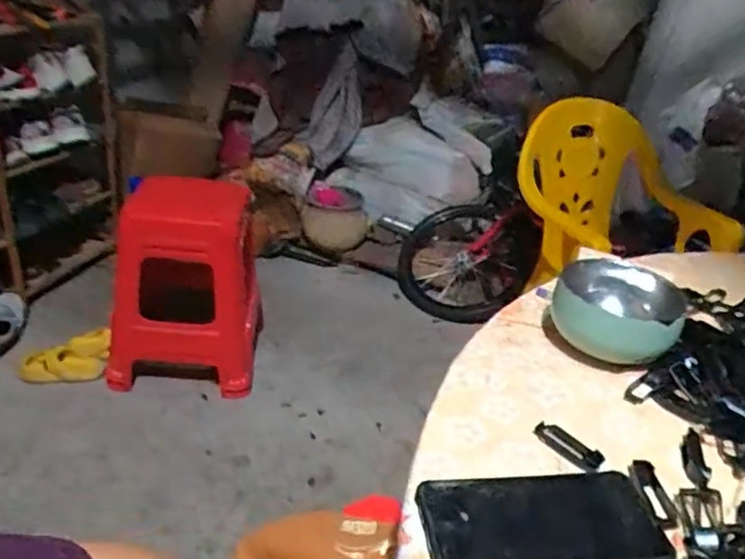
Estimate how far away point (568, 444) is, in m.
0.475
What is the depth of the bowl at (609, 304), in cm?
61.2
